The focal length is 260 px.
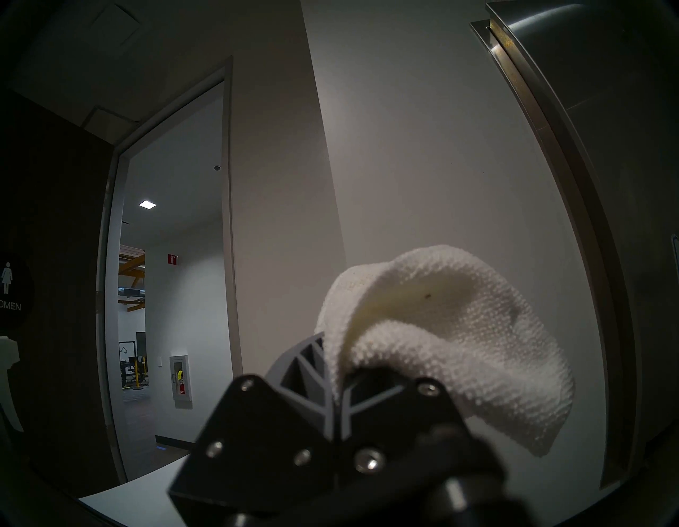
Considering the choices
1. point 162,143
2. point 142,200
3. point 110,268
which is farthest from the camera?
point 142,200

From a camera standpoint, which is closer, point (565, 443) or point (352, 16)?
point (565, 443)

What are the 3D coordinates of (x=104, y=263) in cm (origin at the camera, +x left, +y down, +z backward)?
(120.1, -0.9, -114.4)

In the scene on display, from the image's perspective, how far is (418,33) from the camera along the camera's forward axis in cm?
37.2

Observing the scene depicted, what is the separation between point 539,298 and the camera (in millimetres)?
259

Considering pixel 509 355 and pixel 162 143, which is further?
pixel 162 143

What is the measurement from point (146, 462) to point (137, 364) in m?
1.774

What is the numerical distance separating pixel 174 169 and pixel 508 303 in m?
2.502

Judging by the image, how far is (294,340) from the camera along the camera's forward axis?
65.9 centimetres

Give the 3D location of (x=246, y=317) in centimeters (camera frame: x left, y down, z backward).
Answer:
(26.3, 15.1, -72.6)

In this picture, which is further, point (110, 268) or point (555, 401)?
point (110, 268)

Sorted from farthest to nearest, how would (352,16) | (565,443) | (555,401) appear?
(352,16), (565,443), (555,401)

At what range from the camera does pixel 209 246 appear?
2.888 m

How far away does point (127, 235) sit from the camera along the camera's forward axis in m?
2.888

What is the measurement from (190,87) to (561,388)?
1510 millimetres

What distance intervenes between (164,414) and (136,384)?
3.819 feet

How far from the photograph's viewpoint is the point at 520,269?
27.2 centimetres

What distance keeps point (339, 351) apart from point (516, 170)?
33.4 centimetres

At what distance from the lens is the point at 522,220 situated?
10.96 inches

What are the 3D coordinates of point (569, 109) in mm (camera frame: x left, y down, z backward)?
(-254, -170, -223)

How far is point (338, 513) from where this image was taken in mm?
38

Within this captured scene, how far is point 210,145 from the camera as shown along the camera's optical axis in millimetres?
1817
